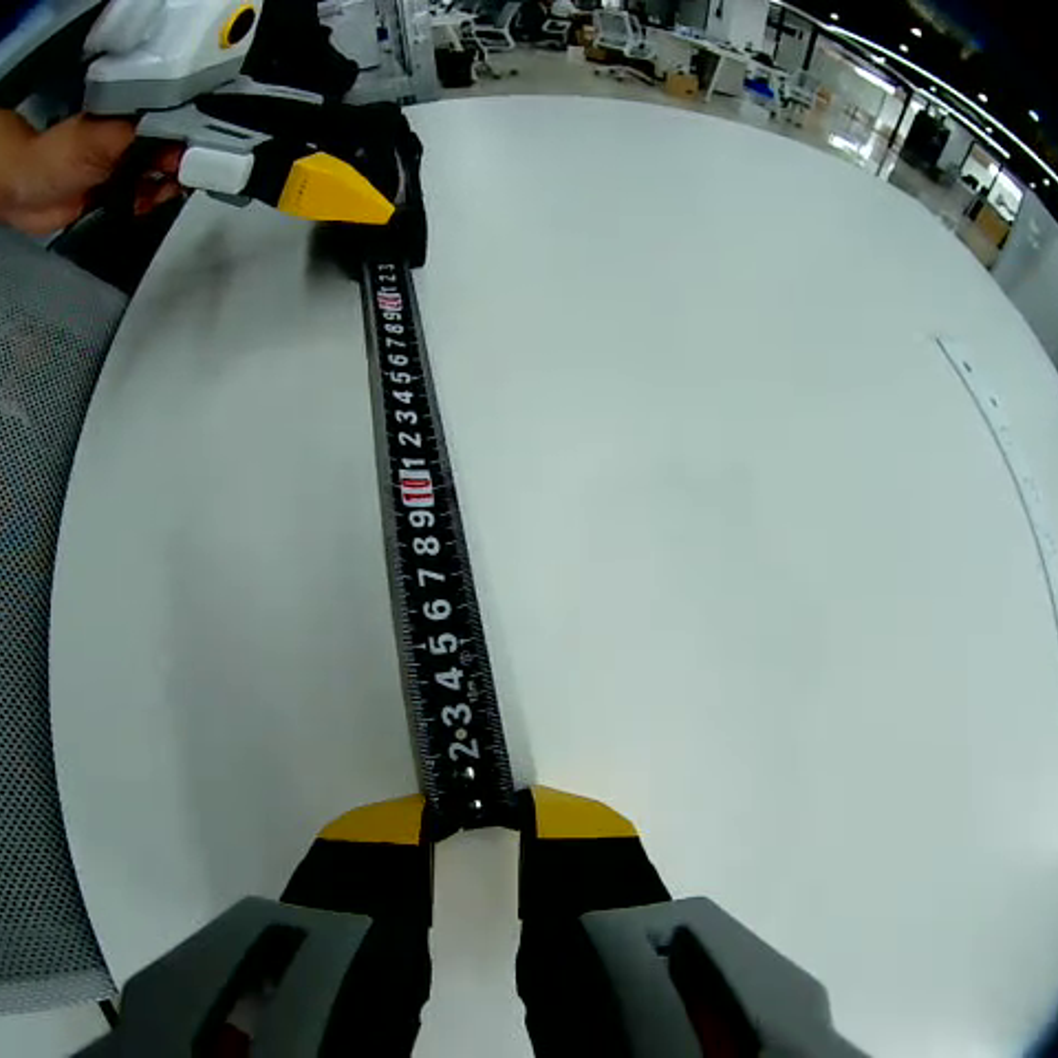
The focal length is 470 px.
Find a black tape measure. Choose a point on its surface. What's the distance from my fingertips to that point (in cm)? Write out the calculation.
Where the fingertips would meet: at (494, 773), depth ≈ 12.5 cm
Black tape measure: at (452, 699), depth ≈ 11.4 cm
Ahead = object depth − fingertip depth = 11.4 − 12.5 = -1.1 cm
Right of the fingertips ≈ -1.1 cm
Down from the fingertips ≈ -2.7 cm
Distance = √(ahead² + right² + down²) = √((-1.1)² + (-1.1)² + (-2.7)²) = 3.1 cm
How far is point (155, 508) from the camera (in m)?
0.162
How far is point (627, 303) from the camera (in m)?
0.178
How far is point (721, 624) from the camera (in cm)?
13.6
